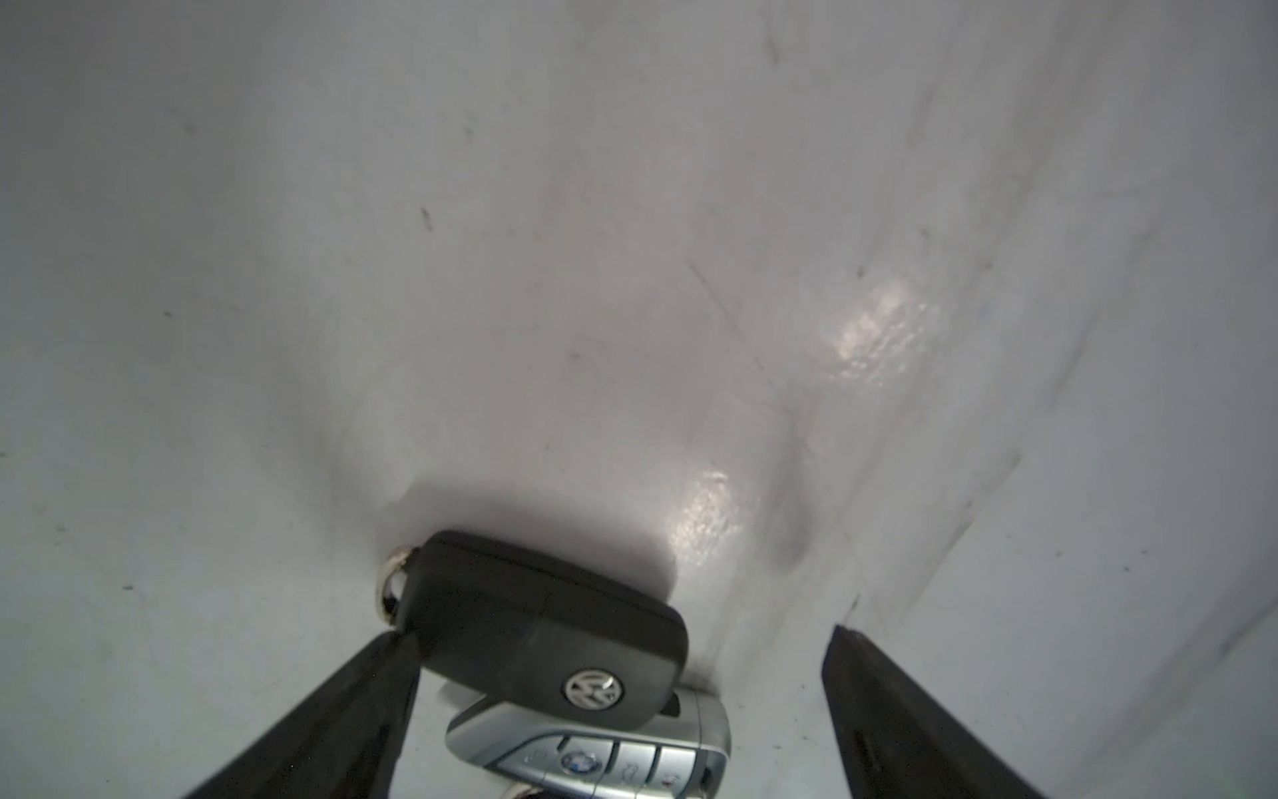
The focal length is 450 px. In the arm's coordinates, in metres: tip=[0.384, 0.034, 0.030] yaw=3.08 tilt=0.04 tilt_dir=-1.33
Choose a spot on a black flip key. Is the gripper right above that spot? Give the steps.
Black flip key: at (534, 630)
Where the gripper would land: (628, 654)
Offset right in the image: about -0.019 m
Offset up in the image: about 0.004 m
Image right, in the arm's axes = (cos(yaw), sin(yaw)) = (cos(3.08), sin(3.08)) = (-0.998, 0.062)
Image up, in the arm's axes = (-sin(yaw), cos(yaw)) = (-0.062, -0.998)
Move = offset right * image right + offset up * image up = -0.019 * (-0.998, 0.062) + 0.004 * (-0.062, -0.998) = (0.019, -0.005) m
New position = tip + move = (0.384, 0.034) + (0.019, -0.005) = (0.403, 0.029) m
Length of the move = sqrt(0.019^2 + (-0.005)^2) = 0.01965 m
Lined up (within 0.02 m)? 0.01965 < 0.02, so yes
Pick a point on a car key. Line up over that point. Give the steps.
Car key: at (667, 758)
Where the gripper would land: (628, 654)
Offset right in the image: about 0.012 m
Offset up in the image: about -0.041 m
Image right, in the arm's axes = (cos(yaw), sin(yaw)) = (cos(3.08), sin(3.08)) = (-0.998, 0.062)
Image up, in the arm's axes = (-sin(yaw), cos(yaw)) = (-0.062, -0.998)
Move = offset right * image right + offset up * image up = 0.012 * (-0.998, 0.062) + (-0.041) * (-0.062, -0.998) = (-0.009, 0.042) m
New position = tip + move = (0.384, 0.034) + (-0.009, 0.042) = (0.375, 0.076) m
Length of the move = sqrt((-0.009)^2 + 0.042^2) = 0.043 m
Lined up before moving (within 0.02 m)? 0.043 >= 0.02, so no
